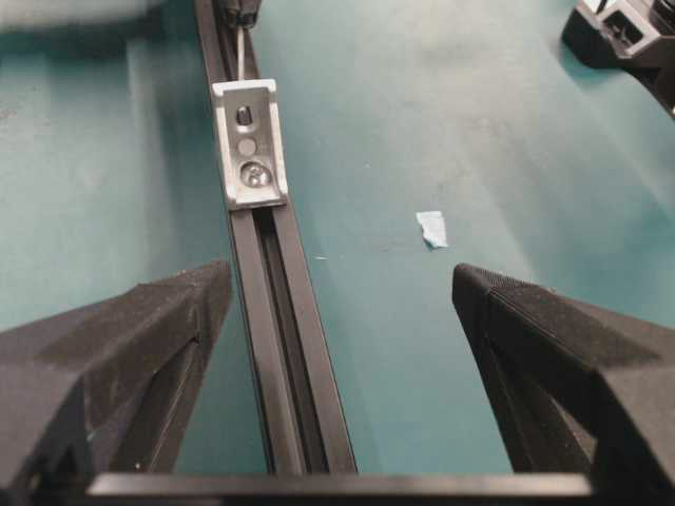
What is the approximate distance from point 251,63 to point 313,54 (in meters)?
0.075

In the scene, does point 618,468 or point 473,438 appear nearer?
point 618,468

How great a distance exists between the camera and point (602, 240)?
264 mm

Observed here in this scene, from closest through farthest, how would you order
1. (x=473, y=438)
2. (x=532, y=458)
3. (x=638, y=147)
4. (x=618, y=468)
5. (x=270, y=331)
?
(x=618, y=468) < (x=532, y=458) < (x=270, y=331) < (x=473, y=438) < (x=638, y=147)

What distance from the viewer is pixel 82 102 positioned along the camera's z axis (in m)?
0.282

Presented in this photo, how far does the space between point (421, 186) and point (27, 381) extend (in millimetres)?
202

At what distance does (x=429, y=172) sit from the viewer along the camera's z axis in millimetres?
278

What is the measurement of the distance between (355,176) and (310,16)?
0.116 meters

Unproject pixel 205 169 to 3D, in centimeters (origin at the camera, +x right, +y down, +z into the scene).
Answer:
(-4.8, -3.1, 26.5)

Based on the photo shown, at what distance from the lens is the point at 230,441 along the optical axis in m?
0.196

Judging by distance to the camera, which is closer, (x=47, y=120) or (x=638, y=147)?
(x=47, y=120)

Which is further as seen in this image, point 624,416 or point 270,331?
point 270,331

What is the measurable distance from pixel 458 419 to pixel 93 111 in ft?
0.626

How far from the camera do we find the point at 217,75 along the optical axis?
24.7 centimetres

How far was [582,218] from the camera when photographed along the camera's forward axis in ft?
0.887

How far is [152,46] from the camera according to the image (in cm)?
31.1

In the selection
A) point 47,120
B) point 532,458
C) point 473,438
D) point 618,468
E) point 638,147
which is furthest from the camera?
point 638,147

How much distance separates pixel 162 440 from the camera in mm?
119

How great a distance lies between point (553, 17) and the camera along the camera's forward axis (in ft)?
1.202

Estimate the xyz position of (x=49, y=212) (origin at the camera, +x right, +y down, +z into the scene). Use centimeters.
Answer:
(-10.1, -1.3, 24.3)

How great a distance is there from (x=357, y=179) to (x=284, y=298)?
0.095m

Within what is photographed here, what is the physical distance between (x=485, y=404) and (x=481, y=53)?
195mm

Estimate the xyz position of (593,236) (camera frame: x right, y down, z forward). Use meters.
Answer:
(0.105, -0.005, 0.264)
